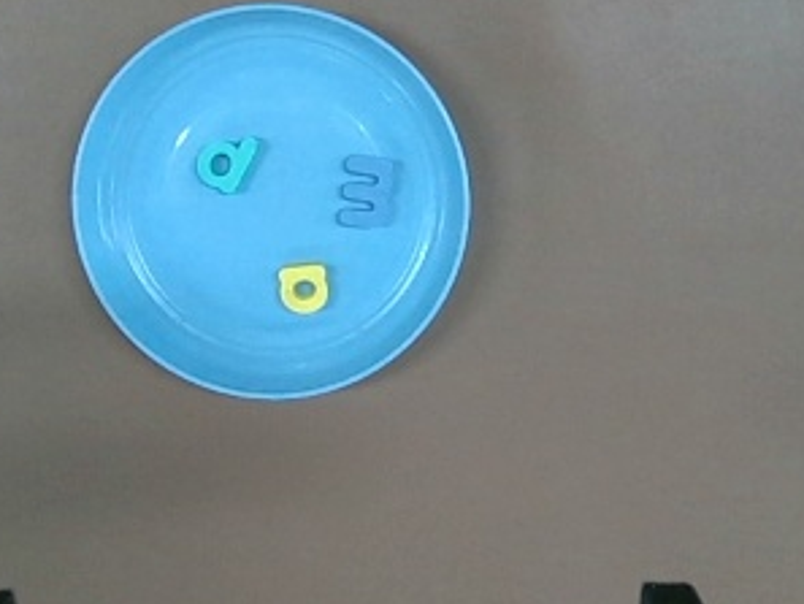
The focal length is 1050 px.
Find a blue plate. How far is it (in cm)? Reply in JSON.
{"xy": [269, 169], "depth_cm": 54.1}
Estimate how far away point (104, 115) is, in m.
0.518
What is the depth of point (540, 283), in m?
0.553
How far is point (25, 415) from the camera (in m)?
0.558
